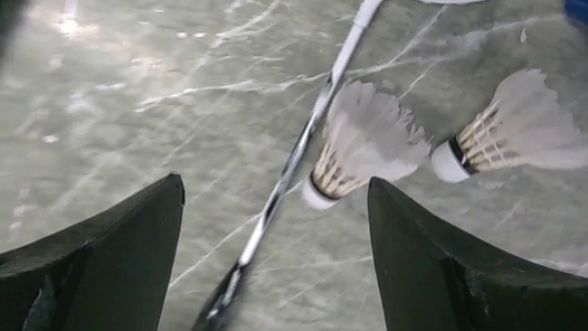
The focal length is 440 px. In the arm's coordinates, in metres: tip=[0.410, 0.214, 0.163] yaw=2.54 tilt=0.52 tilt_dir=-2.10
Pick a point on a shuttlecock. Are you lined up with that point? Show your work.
Shuttlecock: pixel (523, 129)
Spot straight below the gripper: (291, 85)
Gap right in the picture: about 0.128 m
Gap up in the picture: about -0.014 m
Picture right, in the arm's axes = (cos(yaw), sin(yaw)) = (cos(2.54), sin(2.54)) = (-0.824, 0.566)
Picture up, in the arm's axes = (-sin(yaw), cos(yaw)) = (-0.566, -0.824)
Move = gap right * picture right + gap up * picture up = 0.128 * (-0.824, 0.566) + (-0.014) * (-0.566, -0.824) = (-0.098, 0.084) m
Target = tip + move = (0.410, 0.214) + (-0.098, 0.084) = (0.312, 0.298) m
Distance to move = sqrt((-0.098)^2 + 0.084^2) = 0.129 m
Lined up (within 0.02 m)? 0.129 >= 0.02, so no
